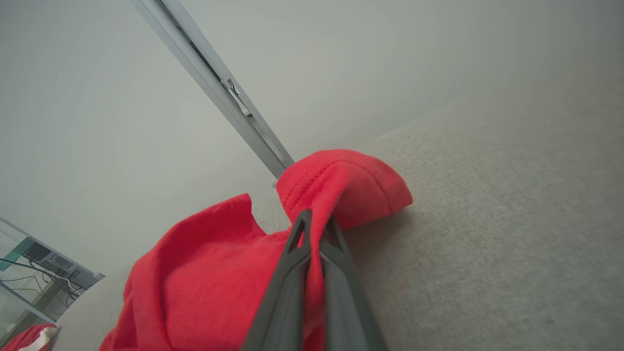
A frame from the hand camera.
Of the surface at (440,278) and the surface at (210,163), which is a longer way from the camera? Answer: The surface at (210,163)
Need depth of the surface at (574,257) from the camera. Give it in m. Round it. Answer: 0.12 m
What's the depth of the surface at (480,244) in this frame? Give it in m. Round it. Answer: 0.15 m
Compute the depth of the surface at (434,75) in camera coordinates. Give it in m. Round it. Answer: 0.48 m
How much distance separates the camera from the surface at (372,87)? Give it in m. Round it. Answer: 0.49 m
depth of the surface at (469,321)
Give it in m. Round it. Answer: 0.12 m
